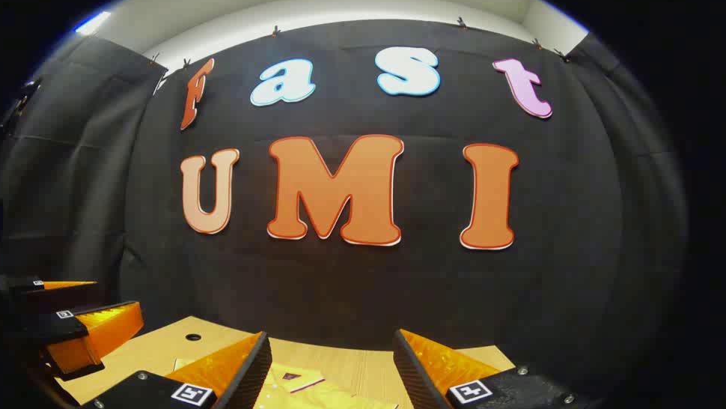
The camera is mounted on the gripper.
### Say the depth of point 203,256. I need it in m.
Around 0.628 m.

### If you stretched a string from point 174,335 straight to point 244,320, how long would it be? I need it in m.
0.244 m or so.

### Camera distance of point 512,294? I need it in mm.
Somewhere near 538 mm.

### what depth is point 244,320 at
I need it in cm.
61.5 cm.

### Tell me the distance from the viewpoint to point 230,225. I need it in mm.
Point 230,225 sits about 615 mm away.

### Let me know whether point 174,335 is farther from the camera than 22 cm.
Yes

